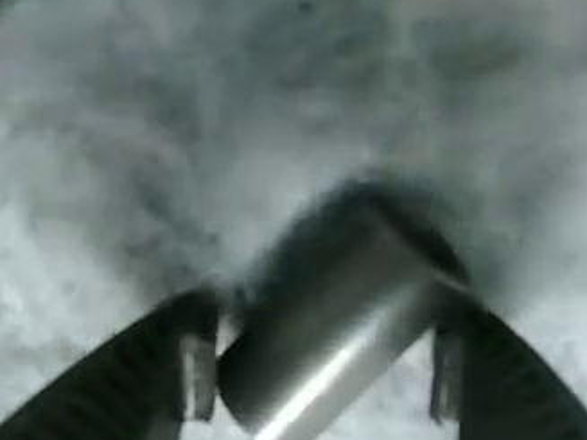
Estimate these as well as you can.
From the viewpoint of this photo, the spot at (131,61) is 4.3in away.
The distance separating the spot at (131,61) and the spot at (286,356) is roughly 1.8in.
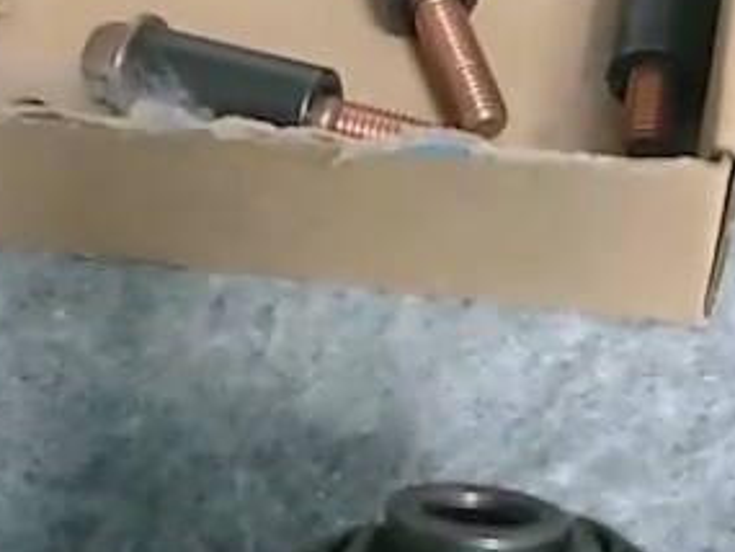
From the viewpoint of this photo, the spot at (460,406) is 7.6in away.
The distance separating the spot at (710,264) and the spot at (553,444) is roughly 1.5in.
